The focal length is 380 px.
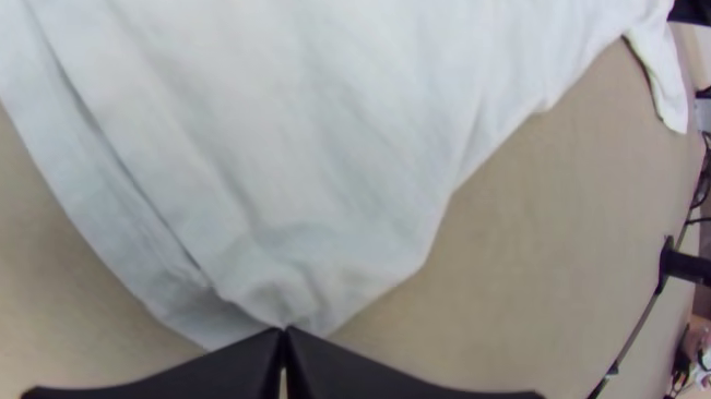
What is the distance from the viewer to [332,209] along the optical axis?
0.422 feet

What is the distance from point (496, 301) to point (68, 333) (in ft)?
0.61

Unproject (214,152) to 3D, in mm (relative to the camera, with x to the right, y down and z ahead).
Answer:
(-43, -15, 111)

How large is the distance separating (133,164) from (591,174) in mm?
249

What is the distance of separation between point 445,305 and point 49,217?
158mm

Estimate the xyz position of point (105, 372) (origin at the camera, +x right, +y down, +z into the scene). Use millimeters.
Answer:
(-84, 59, 98)

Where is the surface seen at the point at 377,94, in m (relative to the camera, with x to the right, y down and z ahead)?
(0.009, -0.038, 0.133)

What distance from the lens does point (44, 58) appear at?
0.09m

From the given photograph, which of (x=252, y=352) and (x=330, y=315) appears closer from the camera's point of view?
(x=252, y=352)

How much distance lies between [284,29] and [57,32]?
78 millimetres

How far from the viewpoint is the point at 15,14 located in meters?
0.08

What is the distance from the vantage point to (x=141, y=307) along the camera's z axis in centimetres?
10.4

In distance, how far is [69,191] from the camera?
92 mm

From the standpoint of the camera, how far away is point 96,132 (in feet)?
0.31

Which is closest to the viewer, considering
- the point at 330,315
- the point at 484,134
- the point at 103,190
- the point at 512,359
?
the point at 103,190

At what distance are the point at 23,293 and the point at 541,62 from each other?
25.1cm

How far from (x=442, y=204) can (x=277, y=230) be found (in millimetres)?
67

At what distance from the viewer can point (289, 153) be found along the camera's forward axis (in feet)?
0.40

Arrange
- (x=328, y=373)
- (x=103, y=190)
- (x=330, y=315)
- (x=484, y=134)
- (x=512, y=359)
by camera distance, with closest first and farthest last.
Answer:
(x=328, y=373) → (x=103, y=190) → (x=330, y=315) → (x=484, y=134) → (x=512, y=359)

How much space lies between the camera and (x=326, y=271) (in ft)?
0.40

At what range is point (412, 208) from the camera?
141 mm

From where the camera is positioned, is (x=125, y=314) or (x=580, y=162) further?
(x=580, y=162)

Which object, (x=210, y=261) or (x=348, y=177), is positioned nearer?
(x=210, y=261)
